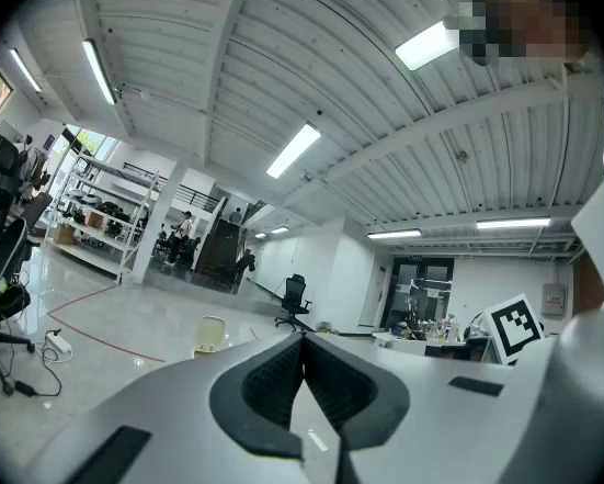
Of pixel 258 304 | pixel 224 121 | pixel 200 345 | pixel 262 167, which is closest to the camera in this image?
pixel 200 345

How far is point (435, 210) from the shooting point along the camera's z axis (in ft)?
8.372

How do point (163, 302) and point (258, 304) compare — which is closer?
point (163, 302)

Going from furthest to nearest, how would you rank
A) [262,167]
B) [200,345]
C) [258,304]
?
1. [258,304]
2. [262,167]
3. [200,345]

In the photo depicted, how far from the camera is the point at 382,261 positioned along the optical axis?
461.7cm

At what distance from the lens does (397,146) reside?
1.585m

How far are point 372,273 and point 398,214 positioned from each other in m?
1.870

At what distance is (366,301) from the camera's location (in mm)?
4170

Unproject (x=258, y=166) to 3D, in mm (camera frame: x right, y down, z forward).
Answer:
(-843, -1479, 3028)

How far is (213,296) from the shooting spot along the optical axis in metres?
3.111

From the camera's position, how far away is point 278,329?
2875mm

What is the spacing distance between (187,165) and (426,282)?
6.642 metres

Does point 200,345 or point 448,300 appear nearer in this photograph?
point 200,345

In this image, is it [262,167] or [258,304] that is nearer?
[262,167]

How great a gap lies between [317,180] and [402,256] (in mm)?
3855

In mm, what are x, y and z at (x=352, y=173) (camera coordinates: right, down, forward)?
(806, -1100, 2520)

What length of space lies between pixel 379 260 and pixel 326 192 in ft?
8.837

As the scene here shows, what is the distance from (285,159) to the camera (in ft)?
6.829

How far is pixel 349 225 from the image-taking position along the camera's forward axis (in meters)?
3.885

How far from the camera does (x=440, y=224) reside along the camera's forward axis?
2585 millimetres

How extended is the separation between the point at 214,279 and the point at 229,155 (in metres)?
3.310

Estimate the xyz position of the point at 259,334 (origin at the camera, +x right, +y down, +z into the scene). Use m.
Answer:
(-0.692, 1.483, 2.381)

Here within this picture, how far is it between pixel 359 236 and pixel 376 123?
2.797 meters
